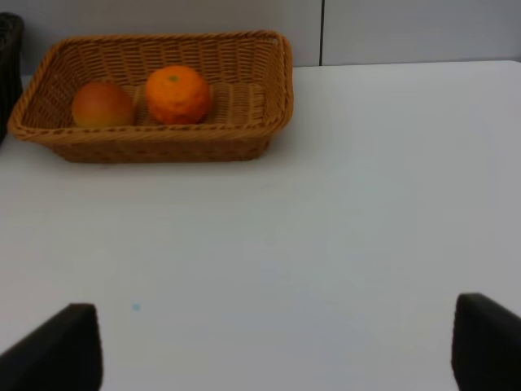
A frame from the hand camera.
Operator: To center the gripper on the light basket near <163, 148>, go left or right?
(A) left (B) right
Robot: A
